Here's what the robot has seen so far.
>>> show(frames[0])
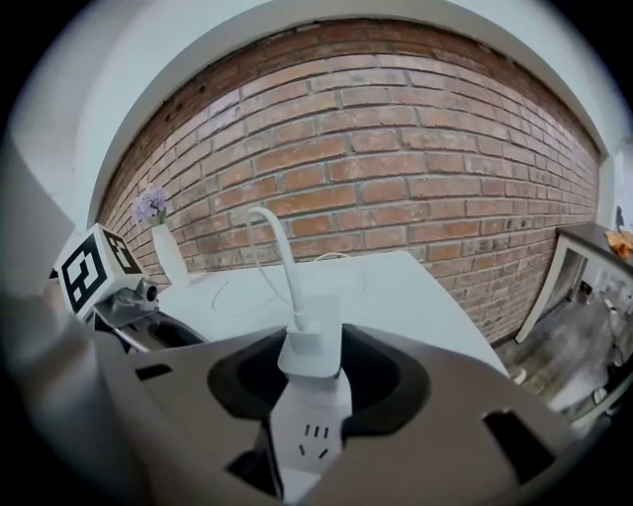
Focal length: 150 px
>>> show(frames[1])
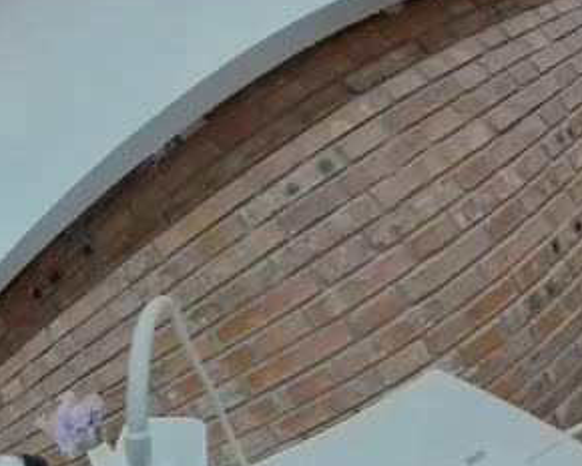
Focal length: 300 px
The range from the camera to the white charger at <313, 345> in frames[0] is 8.7 centimetres.
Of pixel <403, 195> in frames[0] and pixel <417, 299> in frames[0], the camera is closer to pixel <417, 299> in frames[0].
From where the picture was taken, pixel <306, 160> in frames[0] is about 32.6 centimetres away.
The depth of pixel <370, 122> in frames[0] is 27.4 centimetres.
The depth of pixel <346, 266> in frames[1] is 64.9 centimetres.
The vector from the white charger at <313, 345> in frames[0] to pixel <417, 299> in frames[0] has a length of 19.4 centimetres.
